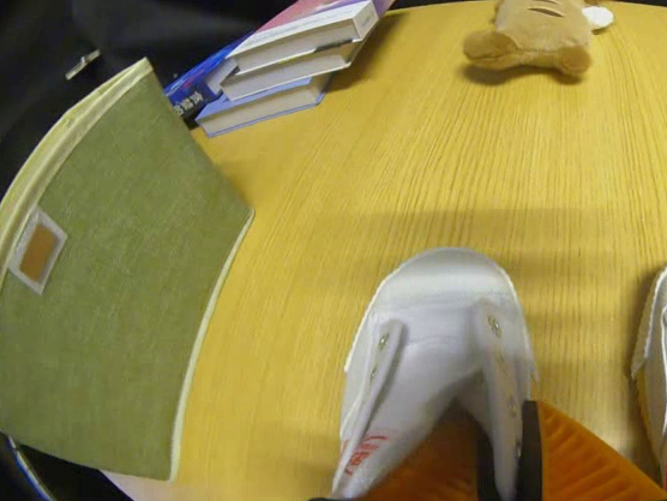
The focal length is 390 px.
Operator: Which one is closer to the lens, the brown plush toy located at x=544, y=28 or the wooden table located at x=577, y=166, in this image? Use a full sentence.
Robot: For the brown plush toy located at x=544, y=28 versus the wooden table located at x=577, y=166, closer to the camera is the wooden table.
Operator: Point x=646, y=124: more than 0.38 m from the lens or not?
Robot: No.
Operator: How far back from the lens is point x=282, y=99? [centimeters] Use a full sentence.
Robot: Looking through the camera, point x=282, y=99 is about 41.1 cm away.
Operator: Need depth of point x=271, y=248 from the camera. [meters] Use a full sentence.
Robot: Looking through the camera, point x=271, y=248 is about 0.309 m away.
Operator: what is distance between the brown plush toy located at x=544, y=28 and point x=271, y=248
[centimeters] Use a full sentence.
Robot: As the crow flies, the brown plush toy located at x=544, y=28 to point x=271, y=248 is 31.1 cm.
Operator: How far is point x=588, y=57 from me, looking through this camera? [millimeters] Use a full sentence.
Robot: Point x=588, y=57 appears at a camera distance of 249 mm.
